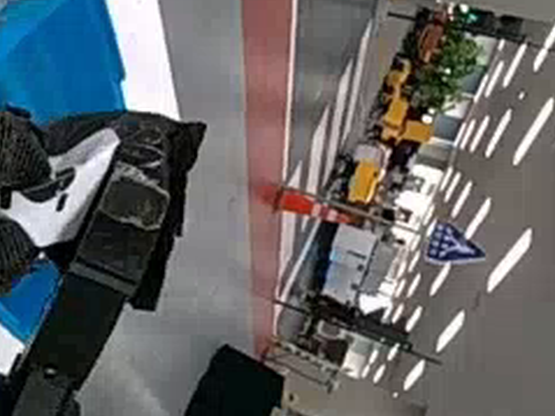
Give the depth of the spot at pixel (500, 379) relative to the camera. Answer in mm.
4891 mm
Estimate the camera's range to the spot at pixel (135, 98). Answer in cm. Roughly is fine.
63 cm
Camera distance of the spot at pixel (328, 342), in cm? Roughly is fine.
799 cm
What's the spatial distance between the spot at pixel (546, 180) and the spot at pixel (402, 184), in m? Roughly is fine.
3.79 m
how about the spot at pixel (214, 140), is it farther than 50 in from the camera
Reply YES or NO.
YES
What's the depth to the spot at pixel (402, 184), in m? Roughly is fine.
9.49 m
